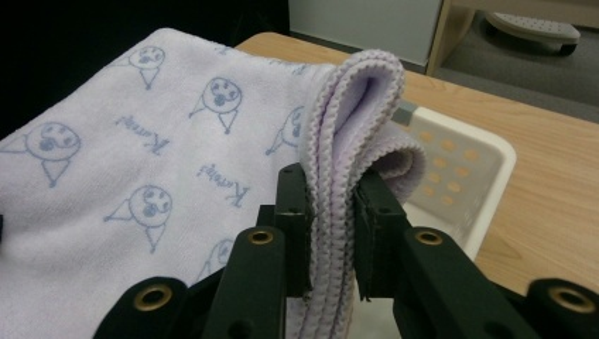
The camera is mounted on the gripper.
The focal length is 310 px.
How far is pixel (x=156, y=184) beyond pixel (x=249, y=213) as seen from the camera? Measure in centimeters. Answer: 2.2
Of pixel (x=219, y=84) and pixel (x=161, y=254), which one is farther from the camera? Answer: pixel (x=219, y=84)
If you stretched a string from pixel (x=158, y=95) straight to pixel (x=156, y=184), how long would it be? Measure in centimeters. Answer: 5.2
Camera-to-pixel (x=165, y=92) range? Measure in centimeters. Answer: 15.4
I need to know which is nearer the camera, pixel (x=475, y=40) or pixel (x=158, y=95). Answer: pixel (x=158, y=95)
